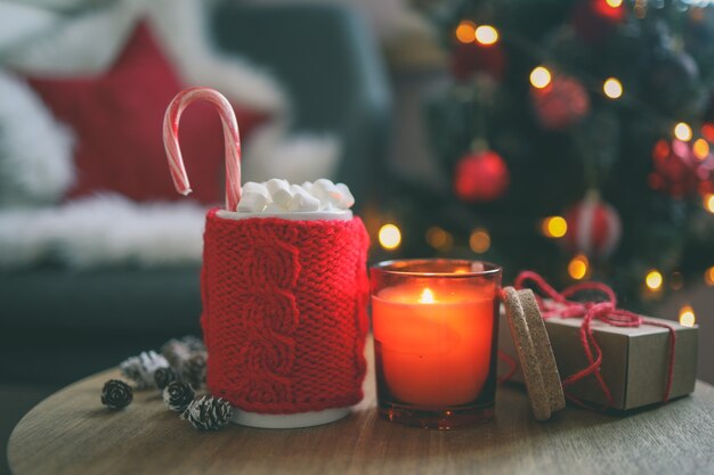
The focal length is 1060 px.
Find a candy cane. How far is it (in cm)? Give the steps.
Location: (227, 139)
Edges: (185, 89), (229, 210)
Span in pixels = √((229 - 185)² + (210 - 89)²) = 129 px
True span ≈ 7.5 cm
Depth = focal length × true span / span in pixels = 1060 × 7.5 / 129 = 61.6 cm
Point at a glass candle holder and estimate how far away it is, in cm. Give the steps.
Location: (436, 341)
Edges: (433, 260), (439, 428)
Span in pixels = √((439 - 433)² + (428 - 260)²) = 168 px
True span ≈ 9.6 cm
Depth = focal length × true span / span in pixels = 1060 × 9.6 / 168 = 60.6 cm
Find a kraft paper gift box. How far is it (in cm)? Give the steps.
Location: (619, 360)
Edges: (499, 346), (695, 369)
Span in pixels = √((695 - 499)² + (369 - 346)²) = 197 px
True span ≈ 11.6 cm
Depth = focal length × true span / span in pixels = 1060 × 11.6 / 197 = 62.4 cm
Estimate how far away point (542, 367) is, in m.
0.599
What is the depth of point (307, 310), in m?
0.595
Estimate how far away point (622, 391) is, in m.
0.608
